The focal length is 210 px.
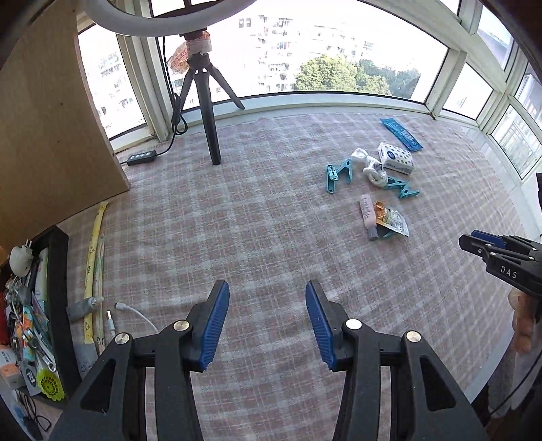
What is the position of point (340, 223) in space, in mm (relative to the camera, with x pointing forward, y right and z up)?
(294, 107, 11)

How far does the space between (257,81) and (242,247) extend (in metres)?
0.370

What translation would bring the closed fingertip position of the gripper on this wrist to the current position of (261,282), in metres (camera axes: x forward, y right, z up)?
(0.122, -0.008, -0.030)

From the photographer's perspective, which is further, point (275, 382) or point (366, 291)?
point (366, 291)

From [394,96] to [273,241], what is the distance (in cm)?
63.3

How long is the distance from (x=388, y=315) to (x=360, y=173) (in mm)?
244

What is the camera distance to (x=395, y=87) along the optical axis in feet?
1.465

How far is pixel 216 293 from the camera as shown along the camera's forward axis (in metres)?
0.101

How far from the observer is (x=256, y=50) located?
31.3 cm

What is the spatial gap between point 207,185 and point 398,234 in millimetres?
318

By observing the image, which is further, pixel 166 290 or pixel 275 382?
pixel 166 290

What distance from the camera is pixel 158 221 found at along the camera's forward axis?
0.942 ft

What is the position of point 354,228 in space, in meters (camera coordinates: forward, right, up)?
(0.290, 0.129, 0.002)

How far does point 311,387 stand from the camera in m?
0.193

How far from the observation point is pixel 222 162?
0.341 meters

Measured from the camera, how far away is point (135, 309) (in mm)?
223

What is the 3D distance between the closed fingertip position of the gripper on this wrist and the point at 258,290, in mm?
124

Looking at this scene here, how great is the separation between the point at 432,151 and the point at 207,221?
579 mm

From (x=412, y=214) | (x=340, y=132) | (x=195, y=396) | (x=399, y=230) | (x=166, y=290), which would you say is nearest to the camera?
(x=195, y=396)

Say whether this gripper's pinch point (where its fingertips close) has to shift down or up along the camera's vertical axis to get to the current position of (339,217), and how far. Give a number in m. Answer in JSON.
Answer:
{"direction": "up", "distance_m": 0.053}

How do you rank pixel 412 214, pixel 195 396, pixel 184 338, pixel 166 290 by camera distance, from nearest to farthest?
pixel 184 338
pixel 195 396
pixel 166 290
pixel 412 214

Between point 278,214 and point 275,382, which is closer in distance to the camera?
point 275,382

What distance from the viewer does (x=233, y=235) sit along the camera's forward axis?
280 mm

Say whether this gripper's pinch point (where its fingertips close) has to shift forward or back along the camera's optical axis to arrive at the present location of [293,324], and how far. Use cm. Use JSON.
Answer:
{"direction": "forward", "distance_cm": 9.9}

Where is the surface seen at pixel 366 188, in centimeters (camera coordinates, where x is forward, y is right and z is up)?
(32.7, 17.0, 7.3)

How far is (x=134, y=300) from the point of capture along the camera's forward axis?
0.762ft

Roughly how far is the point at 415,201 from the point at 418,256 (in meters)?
0.117
